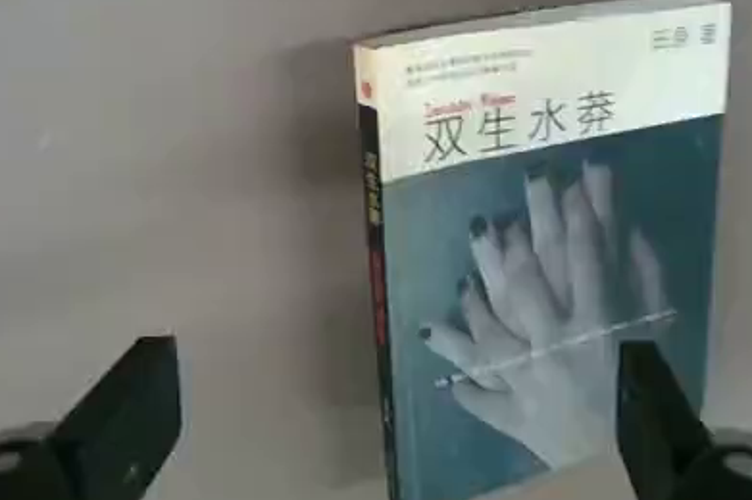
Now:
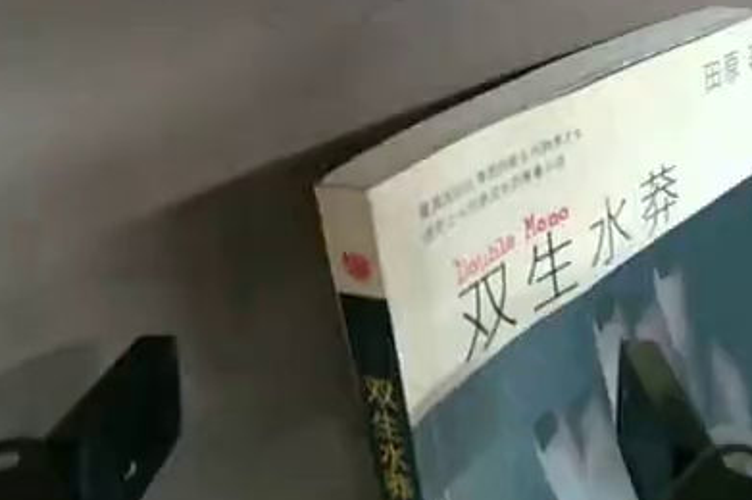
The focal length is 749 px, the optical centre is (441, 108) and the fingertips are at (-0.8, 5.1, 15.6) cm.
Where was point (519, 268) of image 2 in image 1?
[473, 122]
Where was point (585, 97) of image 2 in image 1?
[541, 31]
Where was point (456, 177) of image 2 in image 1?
[434, 57]
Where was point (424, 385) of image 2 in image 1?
[394, 164]
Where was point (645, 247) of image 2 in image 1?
[577, 139]
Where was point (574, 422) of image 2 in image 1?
[499, 229]
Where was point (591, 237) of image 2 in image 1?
[531, 120]
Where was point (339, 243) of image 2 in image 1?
[361, 74]
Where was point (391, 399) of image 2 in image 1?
[374, 165]
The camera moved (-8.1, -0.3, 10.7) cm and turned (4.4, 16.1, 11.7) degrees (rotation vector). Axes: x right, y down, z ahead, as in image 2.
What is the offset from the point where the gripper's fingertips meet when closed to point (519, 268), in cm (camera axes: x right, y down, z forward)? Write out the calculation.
Match in image 1: (473, 122)
Lens distortion: small
With the camera's turn undone = (473, 122) rotated by (-4.4, -16.1, -11.7) degrees = (268, 196)
Parallax in x = 268 - 519 = -251 px
Pixels from centre = 268 - 441 = -173 px
Depth = (focal length × move right - pixels from centre × move ahead) / parallax = (749 × (-8.1) - (-173) × 10.7) / (-251) = (-6066.9 - (-1851.1)) / (-251) = -4215.8 / (-251) = 16.8 cm
Right of the camera = (x - centre x) × depth / focal length = (519 - 441) × 16.8 / 749 = 1.7 cm
Down from the camera = (y - centre y) × depth / focal length = (268 - 108) × 16.8 / 749 = 3.6 cm
From the fingertips = (right, down, depth) - fingertips = (1.7, 3.6, 16.8) - (-0.8, 5.1, 15.6) = (2.5, -1.5, 1.2) cm
If I closed now, would that point be between the fingertips? maybe
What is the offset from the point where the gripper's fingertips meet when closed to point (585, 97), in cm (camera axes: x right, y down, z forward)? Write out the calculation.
Match in image 1: (541, 31)
Lens distortion: small
With the camera's turn undone = (541, 31) rotated by (-4.4, -16.1, -11.7) degrees = (319, 91)
Parallax in x = 319 - 585 = -266 px
Pixels from centre = 319 - 441 = -122 px
Depth = (focal length × move right - pixels from centre × move ahead) / parallax = (749 × (-8.1) - (-122) × 10.7) / (-266) = (-6066.9 - (-1305.4)) / (-266) = -4761.5 / (-266) = 17.9 cm
Right of the camera = (x - centre x) × depth / focal length = (585 - 441) × 17.9 / 749 = 3.4 cm
Down from the camera = (y - centre y) × depth / focal length = (97 - 108) × 17.9 / 749 = -0.3 cm
From the fingertips = (right, down, depth) - fingertips = (3.4, -0.3, 17.9) - (-0.8, 5.1, 15.6) = (4.2, -5.4, 2.3) cm
If I closed now, would that point be between the fingertips? no
